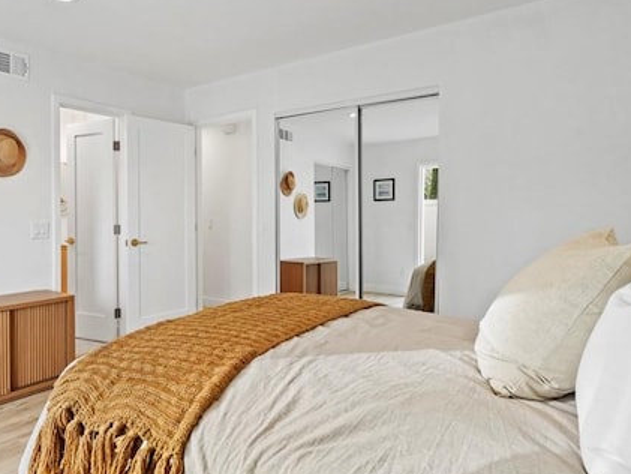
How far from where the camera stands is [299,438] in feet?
3.49

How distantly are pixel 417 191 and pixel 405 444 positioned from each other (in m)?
2.83

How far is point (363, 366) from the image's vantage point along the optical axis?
4.61 feet

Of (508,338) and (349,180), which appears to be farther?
(349,180)

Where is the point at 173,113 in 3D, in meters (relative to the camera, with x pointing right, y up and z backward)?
(-1.40, 1.21, -4.67)

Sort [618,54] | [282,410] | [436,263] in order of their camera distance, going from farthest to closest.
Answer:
[436,263] > [618,54] > [282,410]

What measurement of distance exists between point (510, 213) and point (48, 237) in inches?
129

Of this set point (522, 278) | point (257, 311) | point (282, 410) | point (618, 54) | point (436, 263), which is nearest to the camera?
point (282, 410)

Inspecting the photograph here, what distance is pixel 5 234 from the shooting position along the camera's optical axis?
130 inches

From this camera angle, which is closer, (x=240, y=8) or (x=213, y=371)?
(x=213, y=371)

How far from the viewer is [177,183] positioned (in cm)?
460

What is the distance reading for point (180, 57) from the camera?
3837 mm

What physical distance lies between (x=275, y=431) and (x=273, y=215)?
10.6ft

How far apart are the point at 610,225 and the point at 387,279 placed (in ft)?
4.88

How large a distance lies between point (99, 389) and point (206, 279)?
16.0 feet

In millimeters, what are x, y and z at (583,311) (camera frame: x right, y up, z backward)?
(584, -162, -1144)

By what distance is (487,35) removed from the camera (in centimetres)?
327

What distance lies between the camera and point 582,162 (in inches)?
119

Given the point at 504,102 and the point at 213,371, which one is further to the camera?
the point at 504,102

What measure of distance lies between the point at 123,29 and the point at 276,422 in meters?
3.03

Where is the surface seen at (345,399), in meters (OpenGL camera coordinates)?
(0.07, -0.39, -1.20)

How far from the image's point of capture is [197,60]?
3.93 m

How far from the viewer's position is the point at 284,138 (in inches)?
167
